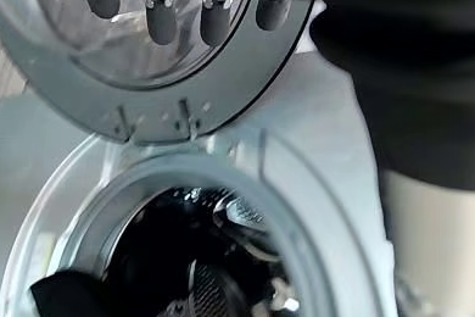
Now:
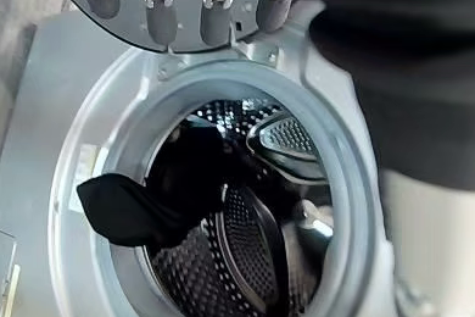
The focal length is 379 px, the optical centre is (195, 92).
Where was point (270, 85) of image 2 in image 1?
[230, 179]
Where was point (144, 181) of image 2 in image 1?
[105, 272]
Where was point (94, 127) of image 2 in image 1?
[52, 214]
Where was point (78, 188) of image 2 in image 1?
[32, 288]
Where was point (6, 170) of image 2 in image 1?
out of view
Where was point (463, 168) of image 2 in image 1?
on the gripper
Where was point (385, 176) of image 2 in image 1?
on the gripper
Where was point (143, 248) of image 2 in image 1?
out of view
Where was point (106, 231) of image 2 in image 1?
out of view
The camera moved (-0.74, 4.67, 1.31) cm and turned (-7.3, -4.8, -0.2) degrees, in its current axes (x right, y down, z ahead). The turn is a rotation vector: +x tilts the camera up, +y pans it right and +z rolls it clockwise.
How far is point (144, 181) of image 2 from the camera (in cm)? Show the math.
Match in image 1: (105, 272)
Lens distortion: small
Without the rotation = (105, 272) rotated by (7.3, 4.8, 0.2) degrees = (141, 213)
Disparity in y = 213 - 181 = 32 px
Pixels from centre = 213 - 92 = 121 px
Depth = (focal length * move down - pixels from centre * move ahead) / disparity = (379 * 4.67 - 121 * 1.31) / 32 = (1769.93 - 158.51) / 32 = 1611.42 / 32 = 50.4 cm
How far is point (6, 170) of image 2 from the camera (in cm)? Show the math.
Match in image 1: out of view, so can't triangulate
Depth ≈ 58.4 cm
